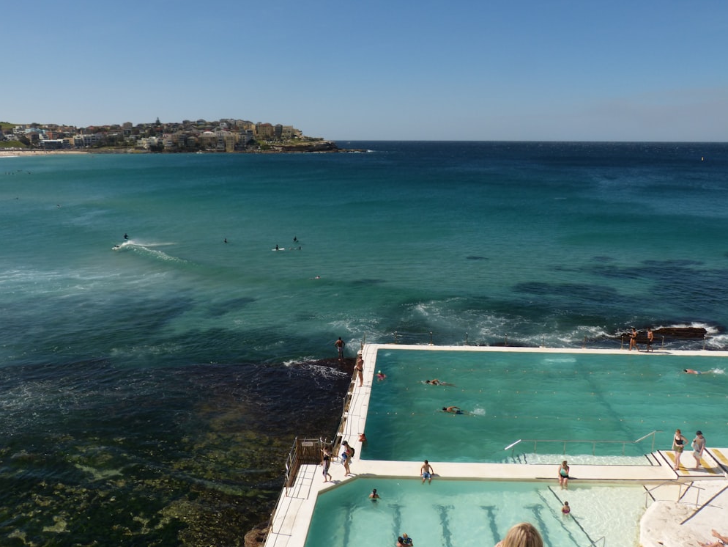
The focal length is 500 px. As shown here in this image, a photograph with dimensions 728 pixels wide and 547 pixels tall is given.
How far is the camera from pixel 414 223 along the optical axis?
69.0 meters

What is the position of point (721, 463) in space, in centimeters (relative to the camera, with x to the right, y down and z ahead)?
(1196, 637, 1670)

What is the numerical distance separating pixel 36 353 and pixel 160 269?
1802 centimetres

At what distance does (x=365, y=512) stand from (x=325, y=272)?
31.1 meters

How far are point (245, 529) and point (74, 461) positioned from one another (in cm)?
835

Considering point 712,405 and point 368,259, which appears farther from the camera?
point 368,259

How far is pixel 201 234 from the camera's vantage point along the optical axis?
62750 mm

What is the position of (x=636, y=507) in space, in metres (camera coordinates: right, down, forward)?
(8.49, 7.28, 15.57)

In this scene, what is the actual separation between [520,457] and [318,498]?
7.64 meters

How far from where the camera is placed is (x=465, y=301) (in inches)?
1472

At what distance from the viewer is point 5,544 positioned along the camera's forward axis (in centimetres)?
1609

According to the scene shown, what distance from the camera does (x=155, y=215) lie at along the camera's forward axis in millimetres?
77237

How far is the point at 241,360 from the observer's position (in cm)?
2876

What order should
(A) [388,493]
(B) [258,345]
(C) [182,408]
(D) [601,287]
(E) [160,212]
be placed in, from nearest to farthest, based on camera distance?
(A) [388,493]
(C) [182,408]
(B) [258,345]
(D) [601,287]
(E) [160,212]

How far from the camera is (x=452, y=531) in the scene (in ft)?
48.6

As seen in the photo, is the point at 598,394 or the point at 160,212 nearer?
the point at 598,394

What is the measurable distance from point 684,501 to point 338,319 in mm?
22700

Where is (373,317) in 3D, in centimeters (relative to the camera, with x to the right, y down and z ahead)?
(64, 303, 3466)

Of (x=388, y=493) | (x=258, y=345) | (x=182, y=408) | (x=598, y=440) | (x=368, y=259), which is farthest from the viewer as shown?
(x=368, y=259)

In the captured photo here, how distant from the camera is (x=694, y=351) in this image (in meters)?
26.2

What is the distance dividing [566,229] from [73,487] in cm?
5986

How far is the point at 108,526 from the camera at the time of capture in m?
16.8

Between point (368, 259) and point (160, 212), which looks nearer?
point (368, 259)
